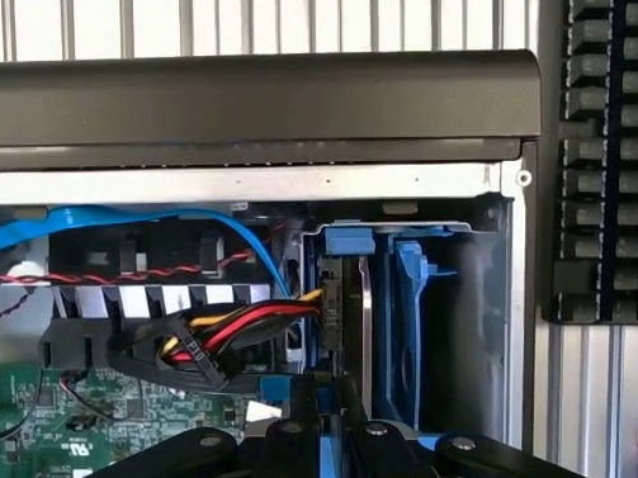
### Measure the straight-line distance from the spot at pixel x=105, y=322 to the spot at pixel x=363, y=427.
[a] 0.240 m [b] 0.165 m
b

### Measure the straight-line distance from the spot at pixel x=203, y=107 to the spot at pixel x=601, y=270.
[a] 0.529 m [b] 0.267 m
b

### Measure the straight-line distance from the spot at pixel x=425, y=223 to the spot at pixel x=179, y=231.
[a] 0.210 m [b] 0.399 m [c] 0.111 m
c

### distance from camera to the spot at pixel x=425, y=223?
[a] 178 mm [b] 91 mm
a

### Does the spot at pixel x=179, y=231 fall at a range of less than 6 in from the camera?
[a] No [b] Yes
a

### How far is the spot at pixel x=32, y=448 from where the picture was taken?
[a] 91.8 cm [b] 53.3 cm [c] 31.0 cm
c

